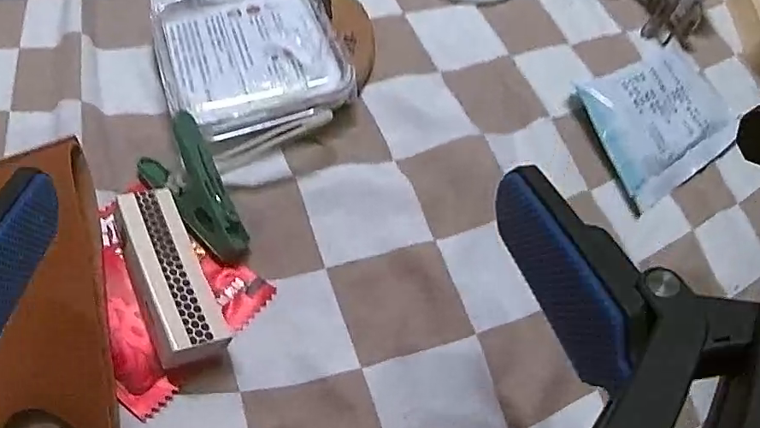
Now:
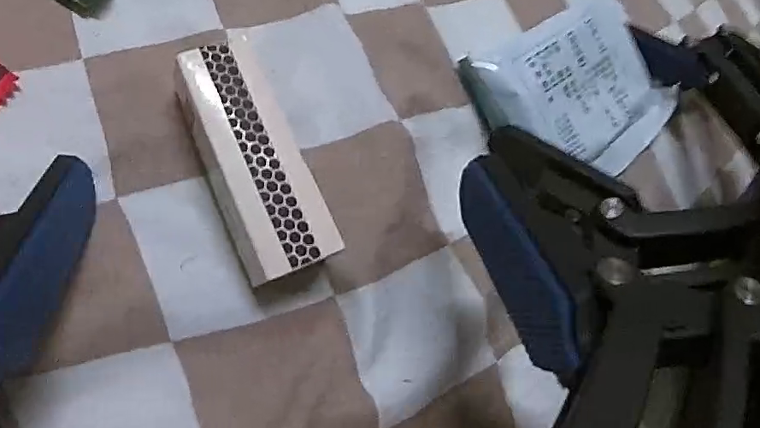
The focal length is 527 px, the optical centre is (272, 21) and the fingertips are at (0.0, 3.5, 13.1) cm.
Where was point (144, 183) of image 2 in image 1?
[381, 356]
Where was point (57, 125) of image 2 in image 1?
[307, 318]
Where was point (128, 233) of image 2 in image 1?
[367, 393]
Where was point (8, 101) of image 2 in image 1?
[268, 303]
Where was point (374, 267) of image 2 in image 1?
[538, 410]
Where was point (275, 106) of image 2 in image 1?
[475, 296]
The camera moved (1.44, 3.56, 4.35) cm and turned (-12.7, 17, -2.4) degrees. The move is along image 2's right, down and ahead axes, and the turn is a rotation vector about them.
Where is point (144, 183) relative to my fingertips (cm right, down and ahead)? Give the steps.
Match in image 1: (381, 356)
Lens distortion: too large to triangulate
Estimated depth ≈ 11.9 cm
Right of the camera ≈ -3.1 cm
Down from the camera ≈ 3.9 cm
Offset = (right, down, depth) - fingertips = (-3.1, 3.9, 11.9) - (0.0, 3.5, 13.1) = (-3.1, 0.4, -1.2) cm
Is that point where the fingertips would close? maybe
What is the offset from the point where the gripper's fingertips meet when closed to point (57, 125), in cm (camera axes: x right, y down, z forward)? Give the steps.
Match in image 1: (307, 318)
Lens distortion: too large to triangulate
Estimated depth ≈ 12.1 cm
Right of the camera ≈ -5.3 cm
Down from the camera ≈ 2.6 cm
Offset = (right, down, depth) - fingertips = (-5.3, 2.6, 12.1) - (0.0, 3.5, 13.1) = (-5.3, -0.9, -1.0) cm
Is that point where the fingertips would close? no
